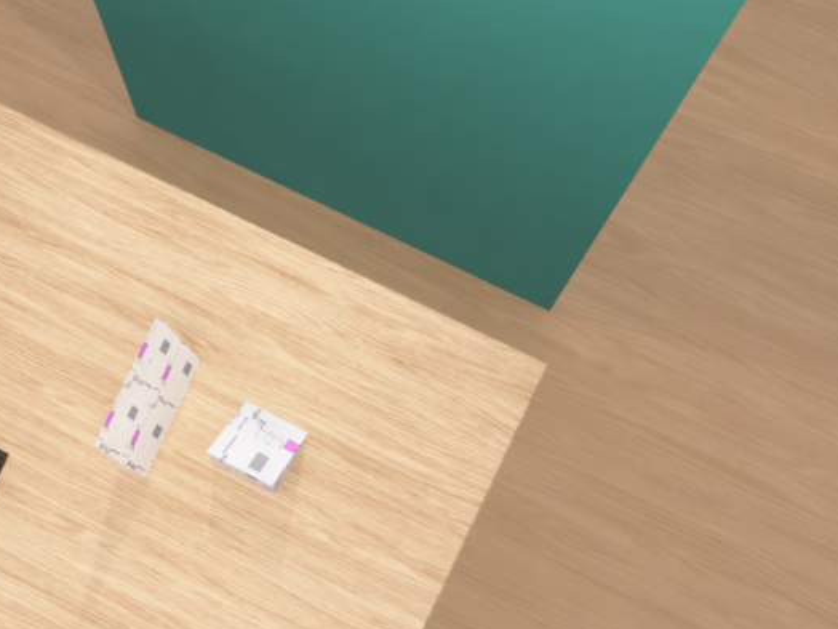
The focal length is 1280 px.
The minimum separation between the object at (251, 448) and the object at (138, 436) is 52mm.
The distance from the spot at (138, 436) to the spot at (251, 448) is 102mm.
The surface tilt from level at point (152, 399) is 78 deg.
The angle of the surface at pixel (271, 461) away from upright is 45 deg.
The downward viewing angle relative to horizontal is 75 deg.
